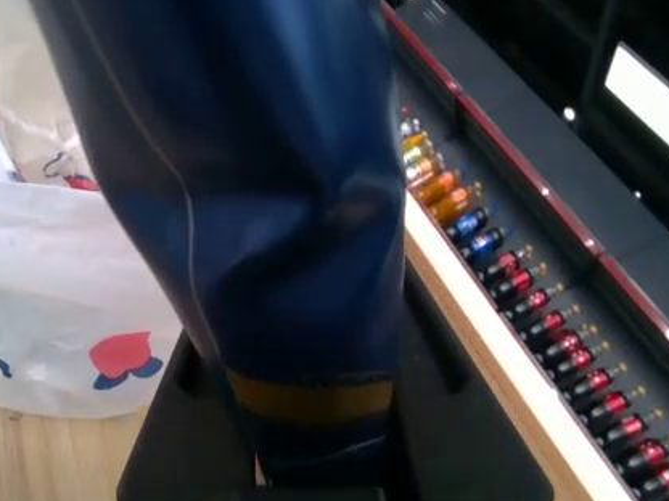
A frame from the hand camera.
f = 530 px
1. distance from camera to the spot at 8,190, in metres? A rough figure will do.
0.10 m
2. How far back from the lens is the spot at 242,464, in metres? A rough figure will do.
0.07 m
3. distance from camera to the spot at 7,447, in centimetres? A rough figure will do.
15 cm
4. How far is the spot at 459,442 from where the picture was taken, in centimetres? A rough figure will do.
7 cm
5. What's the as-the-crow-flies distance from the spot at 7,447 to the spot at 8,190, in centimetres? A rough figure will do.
9 cm
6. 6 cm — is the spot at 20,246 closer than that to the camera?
No
